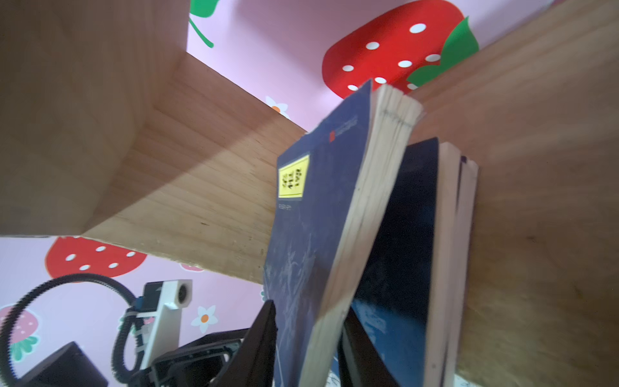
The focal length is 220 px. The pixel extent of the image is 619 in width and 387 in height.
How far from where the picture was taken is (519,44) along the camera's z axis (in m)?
0.14

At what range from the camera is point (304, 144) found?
0.518 feet

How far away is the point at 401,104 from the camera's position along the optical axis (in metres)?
0.07

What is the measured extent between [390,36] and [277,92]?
0.659 ft

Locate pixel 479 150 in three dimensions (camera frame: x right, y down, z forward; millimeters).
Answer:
(108, -23, 135)

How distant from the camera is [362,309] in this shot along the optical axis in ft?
0.43

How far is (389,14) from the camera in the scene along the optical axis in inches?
9.19

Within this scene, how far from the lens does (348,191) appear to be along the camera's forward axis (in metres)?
0.08

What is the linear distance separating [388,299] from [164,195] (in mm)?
208

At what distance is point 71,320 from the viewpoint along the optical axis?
454 mm

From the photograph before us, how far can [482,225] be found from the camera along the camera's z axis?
0.12 m

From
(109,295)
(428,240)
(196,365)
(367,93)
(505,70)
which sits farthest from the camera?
(109,295)

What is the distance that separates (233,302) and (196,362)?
44.3 centimetres

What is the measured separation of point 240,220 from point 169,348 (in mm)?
140

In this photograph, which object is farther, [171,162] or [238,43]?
[238,43]

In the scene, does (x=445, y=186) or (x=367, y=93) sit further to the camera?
(x=445, y=186)

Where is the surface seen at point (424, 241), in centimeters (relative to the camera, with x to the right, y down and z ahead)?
(6.0, 2.5, 11.0)
